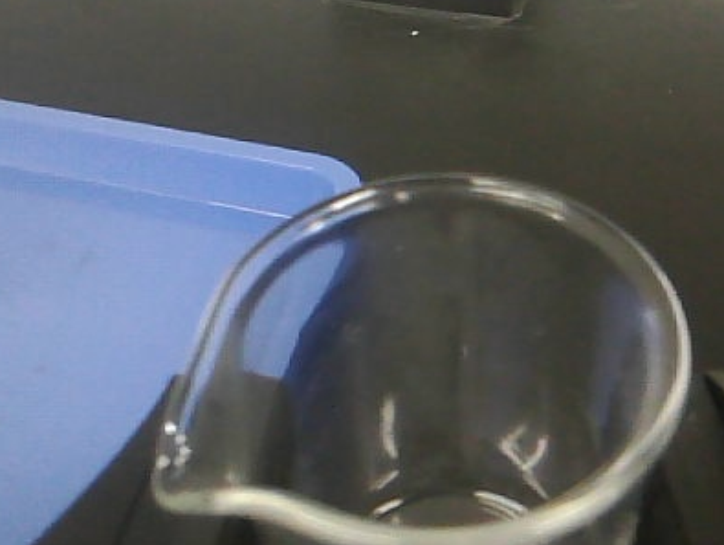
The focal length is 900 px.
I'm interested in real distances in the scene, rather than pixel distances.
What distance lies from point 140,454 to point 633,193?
43.8 centimetres

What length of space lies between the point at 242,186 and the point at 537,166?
0.168 m

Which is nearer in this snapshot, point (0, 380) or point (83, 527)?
point (83, 527)

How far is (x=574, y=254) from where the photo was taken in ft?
0.369

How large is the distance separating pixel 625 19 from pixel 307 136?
27.0cm

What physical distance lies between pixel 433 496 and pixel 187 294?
33.5 cm

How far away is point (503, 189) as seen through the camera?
118 millimetres

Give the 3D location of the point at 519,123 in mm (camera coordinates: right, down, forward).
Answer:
(97, -92, 551)

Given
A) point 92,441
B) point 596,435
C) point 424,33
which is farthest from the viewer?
point 424,33

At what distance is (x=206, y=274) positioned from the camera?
463 millimetres

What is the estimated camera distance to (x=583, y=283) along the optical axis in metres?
0.112

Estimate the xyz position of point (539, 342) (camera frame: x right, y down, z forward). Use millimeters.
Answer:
(24, 9, 122)

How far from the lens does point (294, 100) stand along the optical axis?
58.6cm

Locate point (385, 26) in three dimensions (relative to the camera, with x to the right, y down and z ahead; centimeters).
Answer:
(1.7, -18.1, 65.7)

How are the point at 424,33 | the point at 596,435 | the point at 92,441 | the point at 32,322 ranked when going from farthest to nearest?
the point at 424,33
the point at 32,322
the point at 92,441
the point at 596,435

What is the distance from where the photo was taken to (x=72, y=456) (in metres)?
0.386

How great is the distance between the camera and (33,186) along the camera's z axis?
0.522 meters

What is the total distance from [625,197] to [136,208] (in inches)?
10.50

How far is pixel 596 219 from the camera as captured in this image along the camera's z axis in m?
0.112

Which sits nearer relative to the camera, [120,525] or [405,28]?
[120,525]

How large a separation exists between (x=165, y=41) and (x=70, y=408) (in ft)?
1.100

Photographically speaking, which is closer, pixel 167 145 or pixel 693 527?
pixel 693 527

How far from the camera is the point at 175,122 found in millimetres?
572
